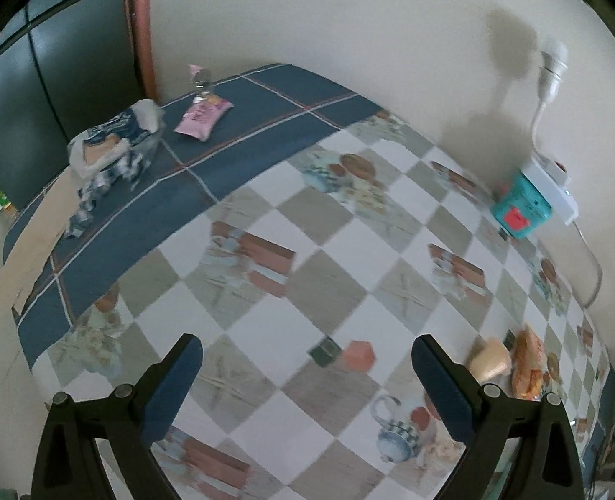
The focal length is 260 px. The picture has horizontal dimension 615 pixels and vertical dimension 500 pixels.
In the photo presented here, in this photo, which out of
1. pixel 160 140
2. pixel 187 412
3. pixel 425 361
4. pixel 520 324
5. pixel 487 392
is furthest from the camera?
pixel 160 140

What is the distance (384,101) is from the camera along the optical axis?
1.377 feet

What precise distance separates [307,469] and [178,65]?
4.131ft

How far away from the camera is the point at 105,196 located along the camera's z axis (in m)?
0.249

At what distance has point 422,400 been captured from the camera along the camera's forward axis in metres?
0.193

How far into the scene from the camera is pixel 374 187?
0.309m

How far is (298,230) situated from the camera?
26.2 centimetres

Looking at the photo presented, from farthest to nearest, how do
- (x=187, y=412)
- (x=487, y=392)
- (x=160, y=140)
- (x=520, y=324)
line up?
(x=160, y=140) → (x=520, y=324) → (x=187, y=412) → (x=487, y=392)

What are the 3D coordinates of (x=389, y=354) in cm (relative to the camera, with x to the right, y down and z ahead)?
(7.6, 9.4, 21.2)

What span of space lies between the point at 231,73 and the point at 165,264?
2.280ft

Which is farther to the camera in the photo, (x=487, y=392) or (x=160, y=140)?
(x=160, y=140)

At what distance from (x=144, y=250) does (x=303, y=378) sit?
198mm

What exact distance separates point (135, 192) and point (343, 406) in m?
0.322

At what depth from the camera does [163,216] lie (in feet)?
0.812

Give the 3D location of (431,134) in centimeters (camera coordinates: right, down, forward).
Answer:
(22.5, -21.2, 39.6)

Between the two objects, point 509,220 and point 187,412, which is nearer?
point 187,412

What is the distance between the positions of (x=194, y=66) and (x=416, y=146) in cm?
35.8

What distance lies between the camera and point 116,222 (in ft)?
0.769

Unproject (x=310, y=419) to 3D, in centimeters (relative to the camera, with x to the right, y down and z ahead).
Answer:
(0.3, 13.7, 17.6)

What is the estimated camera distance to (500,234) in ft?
1.037

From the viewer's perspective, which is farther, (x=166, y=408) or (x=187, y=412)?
(x=187, y=412)

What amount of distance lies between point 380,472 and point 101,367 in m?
0.271

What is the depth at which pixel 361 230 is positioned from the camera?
273 millimetres
